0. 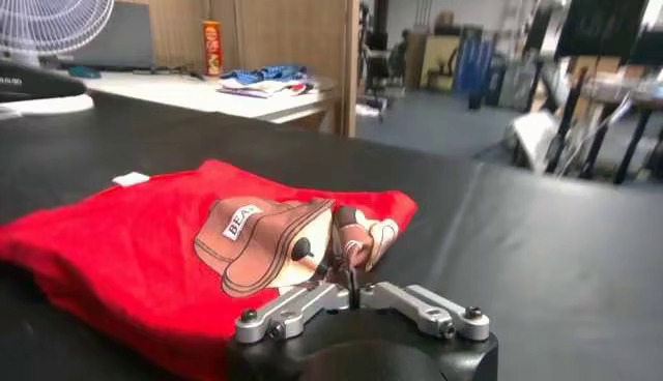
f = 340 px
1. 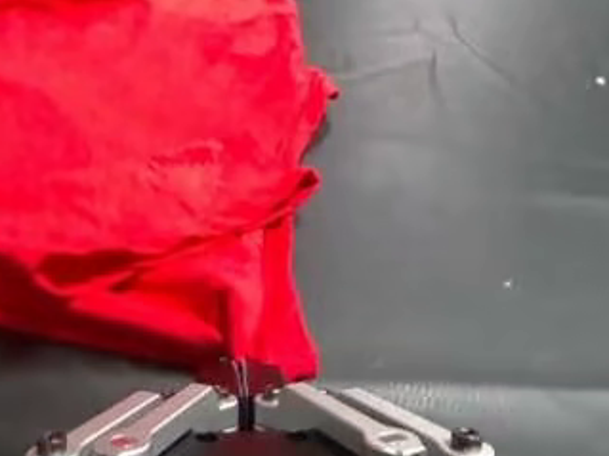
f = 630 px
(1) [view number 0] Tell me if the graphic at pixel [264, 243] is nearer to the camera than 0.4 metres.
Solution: yes
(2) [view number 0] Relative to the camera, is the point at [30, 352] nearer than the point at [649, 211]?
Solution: yes
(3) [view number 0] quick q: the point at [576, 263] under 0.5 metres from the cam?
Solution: yes
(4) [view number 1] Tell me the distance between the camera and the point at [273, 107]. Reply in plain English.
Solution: I'd say 0.355 metres.
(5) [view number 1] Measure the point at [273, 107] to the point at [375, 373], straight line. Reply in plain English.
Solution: The distance is about 0.169 metres.
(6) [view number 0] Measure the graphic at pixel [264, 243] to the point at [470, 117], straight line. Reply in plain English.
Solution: About 3.812 metres, straight-line.
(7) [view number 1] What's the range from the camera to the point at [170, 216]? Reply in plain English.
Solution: About 0.271 metres from the camera.
